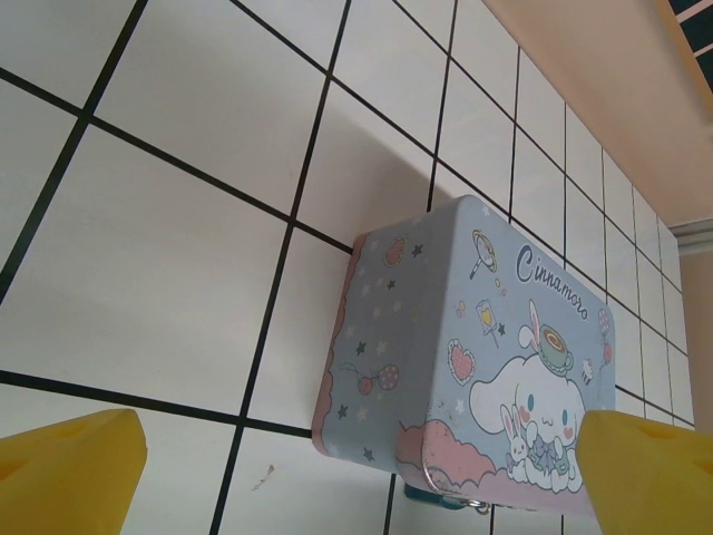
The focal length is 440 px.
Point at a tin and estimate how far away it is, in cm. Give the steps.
Location: (469, 368)
Endpoints: (447, 495), (502, 217)
Size in pixels = sqrt((502 - 447)^2 + (495 - 217)^2) = 283 px
True size ≈ 12.8 cm
Distance = focal length * true size / size in pixels = 440 * 12.8 / 283 = 19.9 cm
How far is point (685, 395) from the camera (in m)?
0.62
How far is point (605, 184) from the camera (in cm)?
54.4
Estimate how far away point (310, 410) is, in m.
0.22
